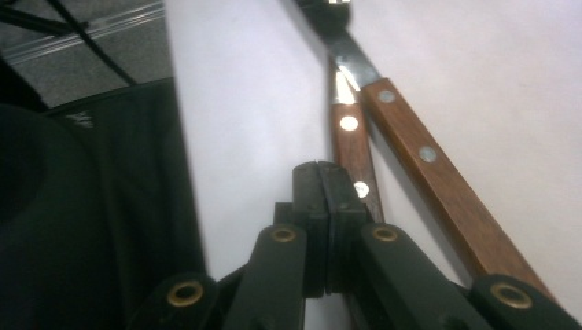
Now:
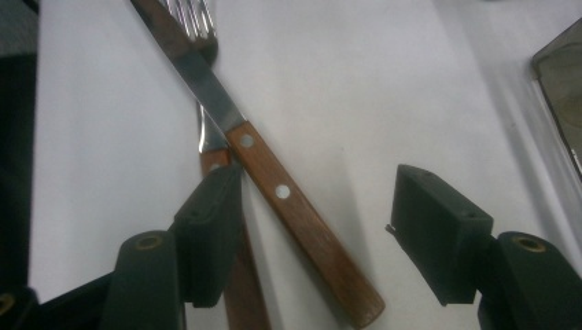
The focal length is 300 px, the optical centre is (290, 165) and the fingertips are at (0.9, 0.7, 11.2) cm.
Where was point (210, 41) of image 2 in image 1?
[344, 5]
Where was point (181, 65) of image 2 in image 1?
[318, 20]
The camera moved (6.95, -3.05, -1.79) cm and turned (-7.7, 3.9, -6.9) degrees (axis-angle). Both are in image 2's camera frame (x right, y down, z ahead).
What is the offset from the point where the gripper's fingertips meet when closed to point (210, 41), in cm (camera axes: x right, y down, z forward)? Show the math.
In image 1: (344, 5)
Lens distortion: small
With the camera's turn undone = (344, 5) rotated by (7.7, -3.9, 6.9) degrees = (349, -41)
Disparity in x = 349 − 210 = 139 px
Pixels from centre = 349 − 290 = 59 px
Depth = (focal length × move right − pixels from centre × move ahead) ÷ disparity = (300 × 6.95 − 59 × (-1.79)) ÷ 139 = (2085 − (-105.61)) ÷ 139 = 2190.61 ÷ 139 = 15.8 cm
Right of the camera = (x − centre x) × depth ÷ focal length = (210 − 290) × 15.8 ÷ 300 = -4.2 cm
Down from the camera = (y − centre y) × depth ÷ focal length = (41 − 165) × 15.8 ÷ 300 = -6.5 cm
From the fingertips = (right, down, depth) − fingertips = (-4.2, -6.5, 15.8) − (0.9, 0.7, 11.2) = (-5.1, -7.2, 4.6) cm
Between the fingers? no
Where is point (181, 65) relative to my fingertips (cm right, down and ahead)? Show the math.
In image 1: (318, 20)
Lens distortion: small
With the camera's turn undone = (318, 20) rotated by (7.7, -3.9, 6.9) degrees = (320, -29)
Disparity in x = 320 − 181 = 139 px
Pixels from centre = 320 − 290 = 30 px
Depth = (focal length × move right − pixels from centre × move ahead) ÷ disparity = (300 × 6.95 − 30 × (-1.79)) ÷ 139 = (2085 − (-53.7)) ÷ 139 = 2138.7 ÷ 139 = 15.4 cm
Right of the camera = (x − centre x) × depth ÷ focal length = (181 − 290) × 15.4 ÷ 300 = -5.6 cm
Down from the camera = (y − centre y) × depth ÷ focal length = (65 − 165) × 15.4 ÷ 300 = -5.1 cm
From the fingertips = (right, down, depth) − fingertips = (-5.6, -5.1, 15.4) − (0.9, 0.7, 11.2) = (-6.5, -5.8, 4.2) cm
Between the fingers? no
